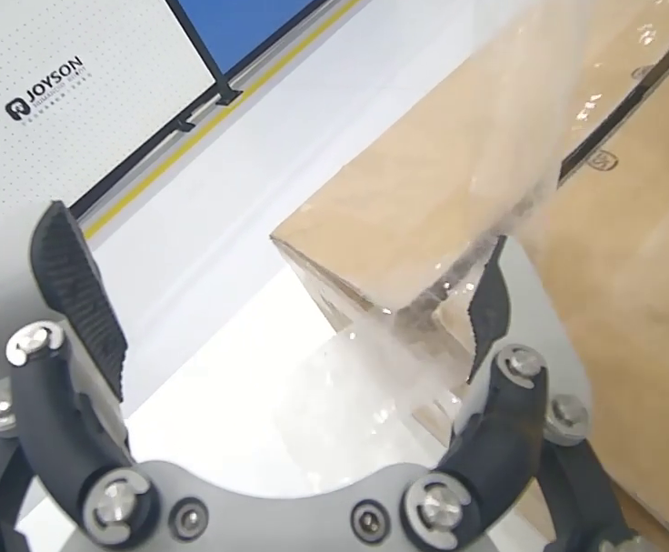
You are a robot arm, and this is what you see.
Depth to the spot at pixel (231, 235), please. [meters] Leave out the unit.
1.515
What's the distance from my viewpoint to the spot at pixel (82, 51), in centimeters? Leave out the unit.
166.5
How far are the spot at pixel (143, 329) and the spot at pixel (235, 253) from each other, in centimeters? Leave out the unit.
39.2
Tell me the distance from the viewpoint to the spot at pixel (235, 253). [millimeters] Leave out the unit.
1446
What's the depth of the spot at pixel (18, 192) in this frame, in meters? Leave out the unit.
1.714
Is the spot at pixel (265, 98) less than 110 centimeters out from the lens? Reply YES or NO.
NO
